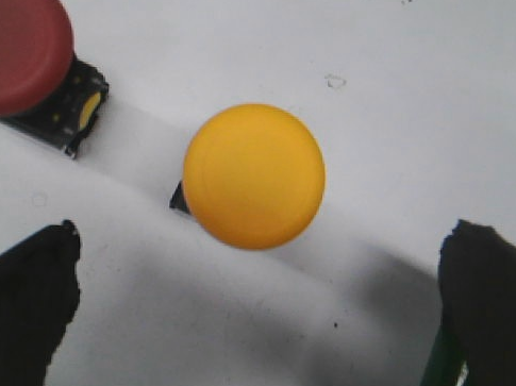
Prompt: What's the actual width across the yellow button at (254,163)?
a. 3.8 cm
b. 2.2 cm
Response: a

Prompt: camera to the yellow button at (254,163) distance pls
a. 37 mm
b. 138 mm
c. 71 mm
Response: b

